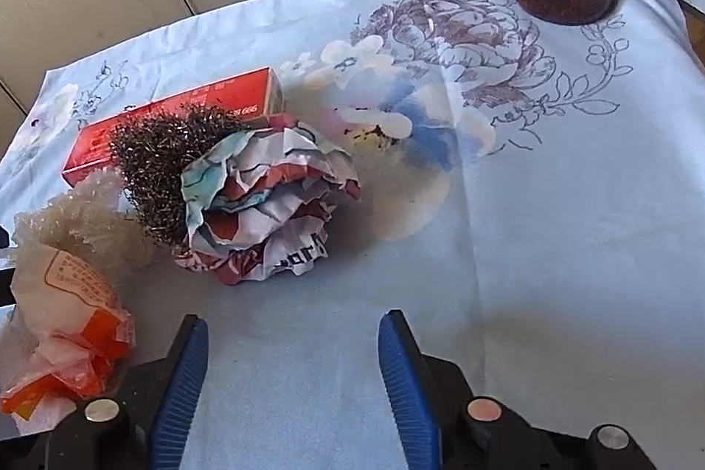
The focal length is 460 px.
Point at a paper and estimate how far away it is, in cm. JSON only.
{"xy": [259, 198], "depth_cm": 15.5}
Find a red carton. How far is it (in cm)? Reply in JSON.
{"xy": [251, 94], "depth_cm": 22.7}
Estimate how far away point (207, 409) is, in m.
0.15
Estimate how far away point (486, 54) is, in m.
0.21
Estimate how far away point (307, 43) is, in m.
0.28
